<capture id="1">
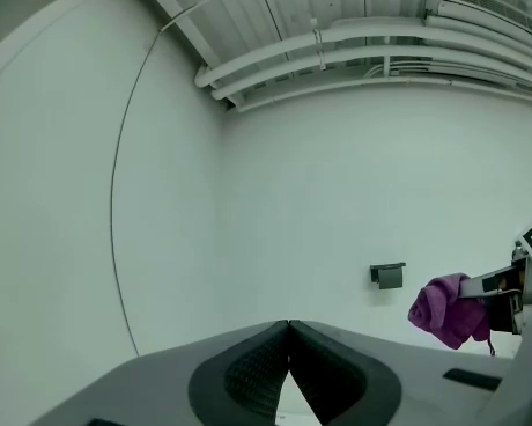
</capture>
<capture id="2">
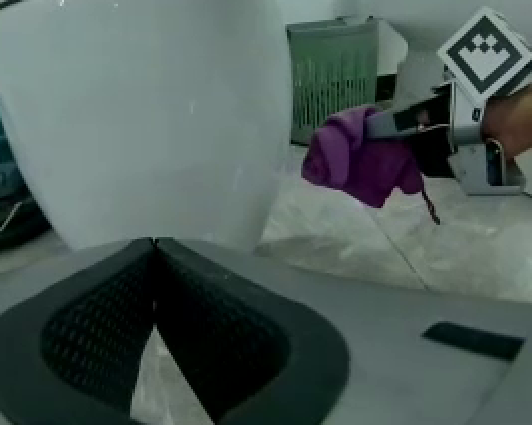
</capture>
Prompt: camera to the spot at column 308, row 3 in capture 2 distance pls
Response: 877 millimetres

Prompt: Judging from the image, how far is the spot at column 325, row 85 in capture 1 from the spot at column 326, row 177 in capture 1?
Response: 870 millimetres

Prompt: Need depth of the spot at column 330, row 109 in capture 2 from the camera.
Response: 800 millimetres

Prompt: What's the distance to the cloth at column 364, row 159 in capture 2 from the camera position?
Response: 371 millimetres

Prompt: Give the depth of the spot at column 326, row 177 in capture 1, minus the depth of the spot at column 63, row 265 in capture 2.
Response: 1064 millimetres

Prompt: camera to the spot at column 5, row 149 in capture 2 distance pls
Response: 532 millimetres

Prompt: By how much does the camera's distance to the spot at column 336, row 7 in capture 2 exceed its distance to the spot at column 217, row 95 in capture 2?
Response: 678 millimetres

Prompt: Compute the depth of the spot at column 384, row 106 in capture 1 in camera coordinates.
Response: 1144 millimetres

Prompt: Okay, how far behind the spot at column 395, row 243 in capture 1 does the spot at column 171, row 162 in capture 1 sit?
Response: 146 millimetres

